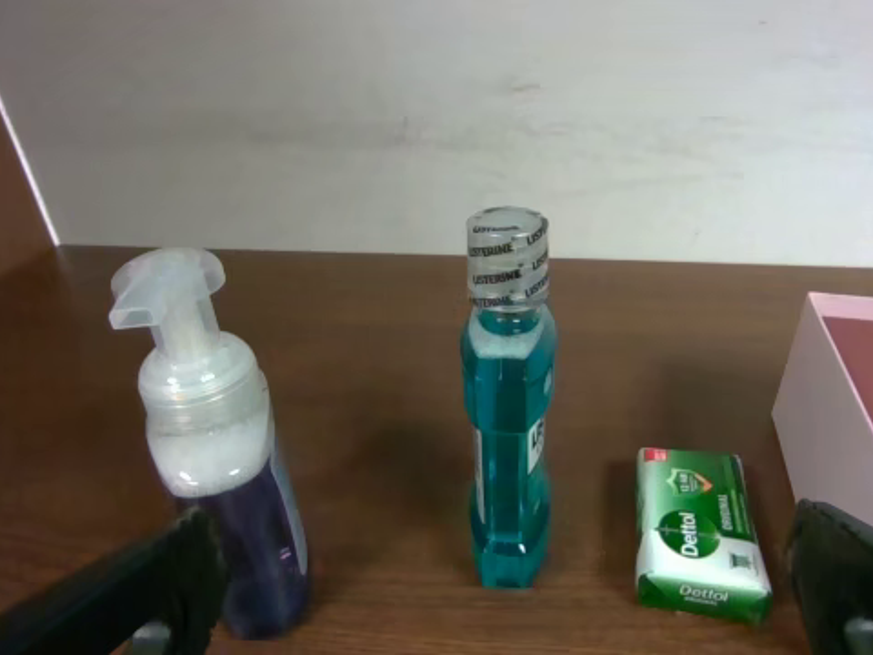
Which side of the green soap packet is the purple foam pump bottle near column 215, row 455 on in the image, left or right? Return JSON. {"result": "left"}
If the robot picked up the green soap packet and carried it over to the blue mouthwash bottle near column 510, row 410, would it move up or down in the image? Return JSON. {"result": "up"}
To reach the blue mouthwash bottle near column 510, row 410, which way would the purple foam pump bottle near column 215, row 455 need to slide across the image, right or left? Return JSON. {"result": "right"}
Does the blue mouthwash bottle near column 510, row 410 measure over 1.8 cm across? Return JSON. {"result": true}
